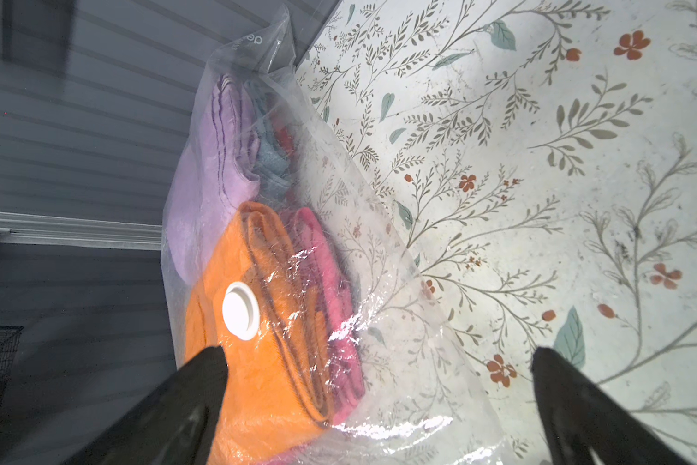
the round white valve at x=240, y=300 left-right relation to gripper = left
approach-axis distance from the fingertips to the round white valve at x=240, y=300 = 6.7 inches
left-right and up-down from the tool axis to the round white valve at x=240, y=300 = 5.8 inches left and 5.8 inches down
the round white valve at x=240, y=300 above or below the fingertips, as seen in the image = above
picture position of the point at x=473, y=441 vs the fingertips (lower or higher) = lower
